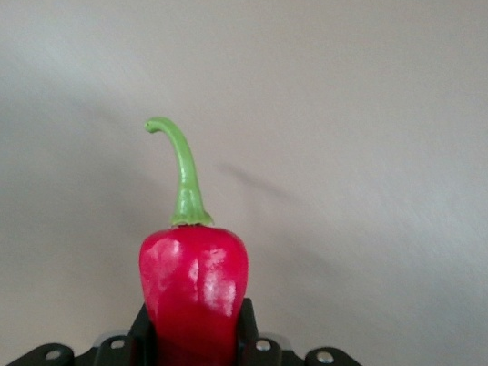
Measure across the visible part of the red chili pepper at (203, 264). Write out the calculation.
True size ≈ 3.9 cm
Edge pixels: (139, 264), (249, 264)
Apparent size = 249 - 139 = 110 px
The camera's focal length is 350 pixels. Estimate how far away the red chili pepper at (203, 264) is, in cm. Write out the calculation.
Depth = focal length * true size / apparent size = 350 * 3.9 / 110 = 12.4 cm
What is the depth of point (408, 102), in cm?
23.5
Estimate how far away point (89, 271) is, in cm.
25.8
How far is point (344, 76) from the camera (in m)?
0.235
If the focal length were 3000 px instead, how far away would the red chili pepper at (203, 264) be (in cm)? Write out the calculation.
Depth = focal length * true size / apparent size = 3000 * 3.9 / 110 = 106.4 cm
